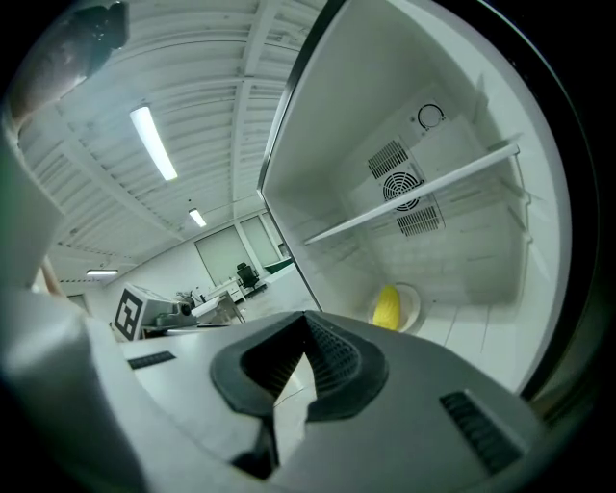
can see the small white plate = Yes.
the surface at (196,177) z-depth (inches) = 89.1
